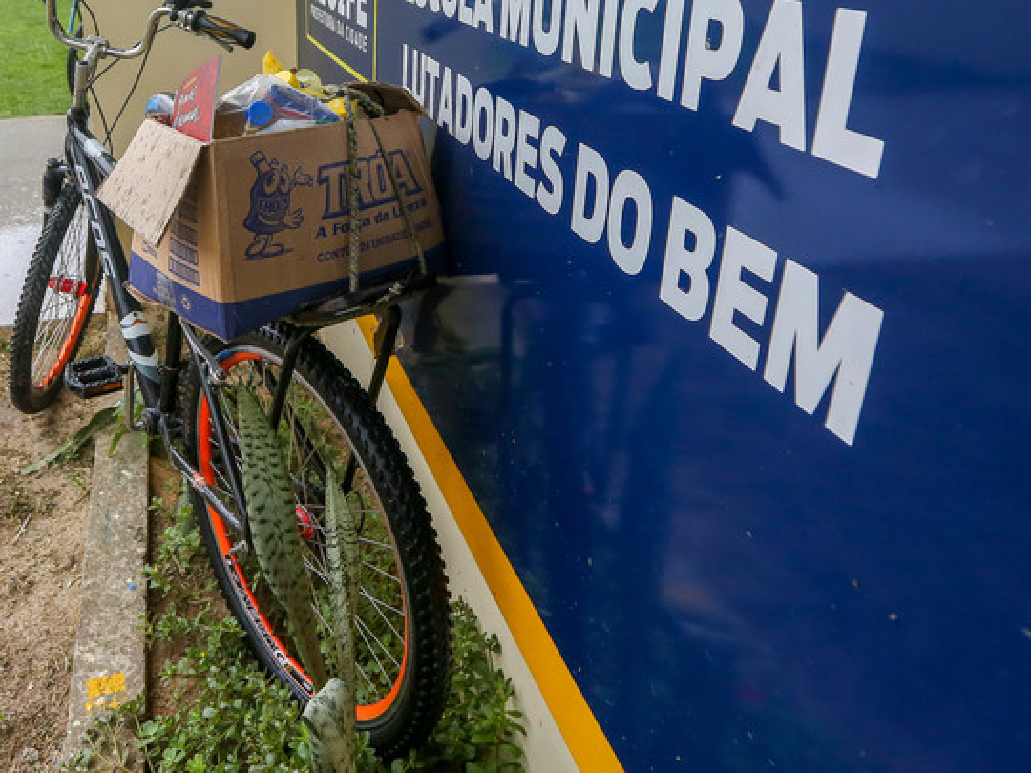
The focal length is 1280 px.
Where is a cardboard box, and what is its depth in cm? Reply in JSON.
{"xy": [268, 218], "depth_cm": 154.6}
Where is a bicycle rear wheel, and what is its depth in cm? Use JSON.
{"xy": [377, 514], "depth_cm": 185.7}
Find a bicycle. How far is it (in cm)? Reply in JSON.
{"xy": [209, 407], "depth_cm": 192.7}
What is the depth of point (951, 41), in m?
0.966
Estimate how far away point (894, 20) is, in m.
1.002
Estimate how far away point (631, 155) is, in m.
1.293
